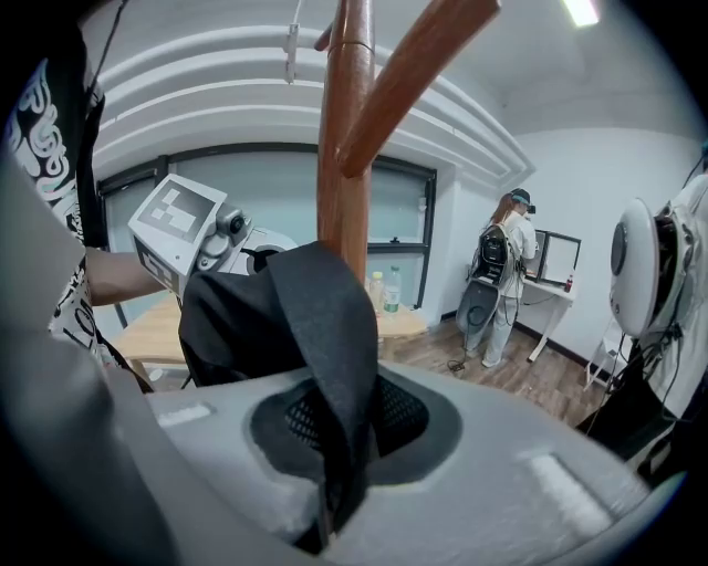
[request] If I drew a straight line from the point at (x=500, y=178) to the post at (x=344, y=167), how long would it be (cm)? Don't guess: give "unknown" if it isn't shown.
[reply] approx. 290 cm
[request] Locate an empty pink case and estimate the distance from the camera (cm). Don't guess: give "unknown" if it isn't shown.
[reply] unknown
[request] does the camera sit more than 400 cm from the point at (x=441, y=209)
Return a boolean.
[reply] false
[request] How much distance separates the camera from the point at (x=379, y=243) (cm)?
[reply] approx. 164 cm
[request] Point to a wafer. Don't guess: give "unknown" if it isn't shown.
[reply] unknown
